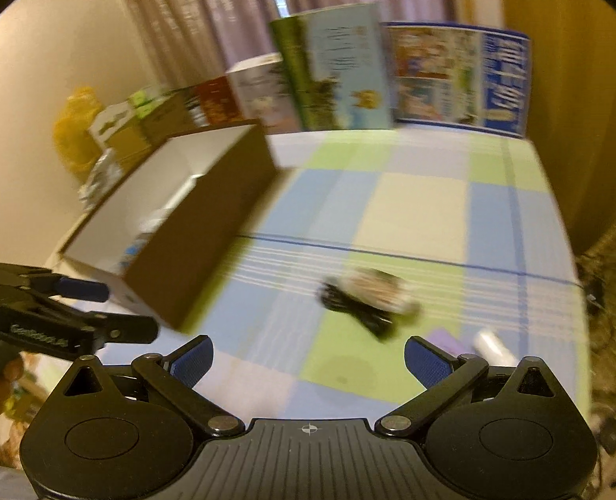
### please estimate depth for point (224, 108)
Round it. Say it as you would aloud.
twenty-five inches

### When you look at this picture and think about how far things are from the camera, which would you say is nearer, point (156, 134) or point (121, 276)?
point (121, 276)

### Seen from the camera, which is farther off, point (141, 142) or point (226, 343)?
point (141, 142)

